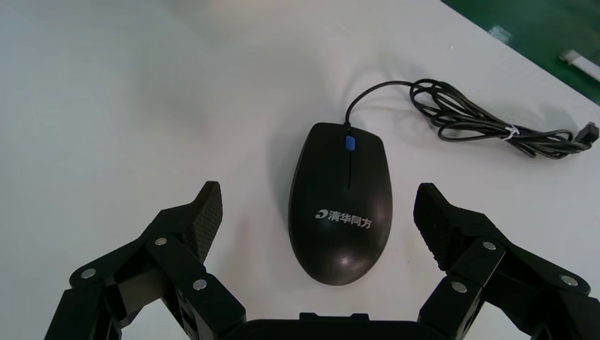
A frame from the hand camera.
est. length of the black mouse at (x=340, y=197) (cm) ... 11.2
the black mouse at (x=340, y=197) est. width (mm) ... 67
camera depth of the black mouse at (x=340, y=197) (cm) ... 19.3
